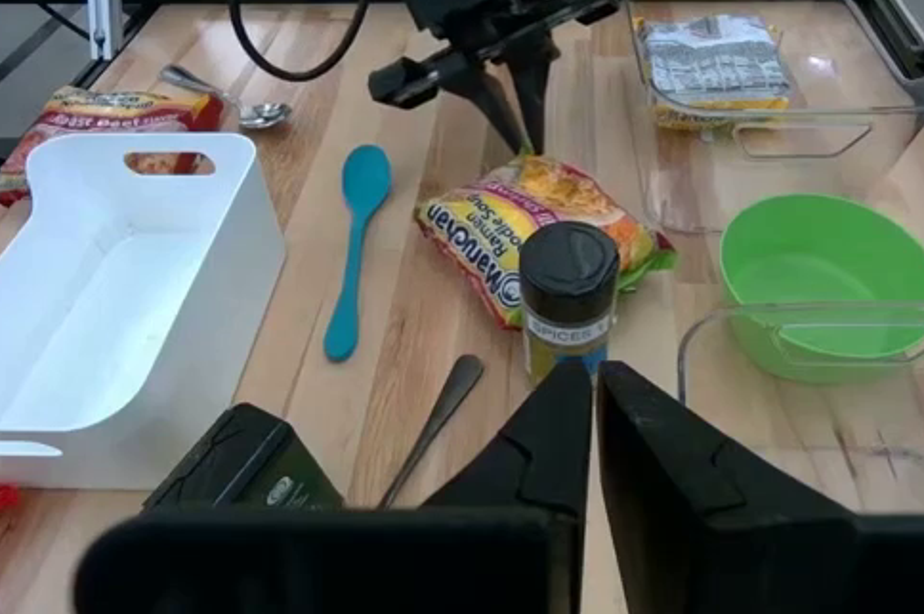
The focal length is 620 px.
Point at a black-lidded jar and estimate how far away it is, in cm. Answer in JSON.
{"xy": [567, 254], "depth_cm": 27.2}
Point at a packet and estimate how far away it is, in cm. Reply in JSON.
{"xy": [480, 220], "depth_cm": 37.7}
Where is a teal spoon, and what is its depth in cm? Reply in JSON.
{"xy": [365, 172], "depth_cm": 45.4}
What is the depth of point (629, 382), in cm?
9.1
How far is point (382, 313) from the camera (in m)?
0.384
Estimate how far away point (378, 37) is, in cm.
60.3
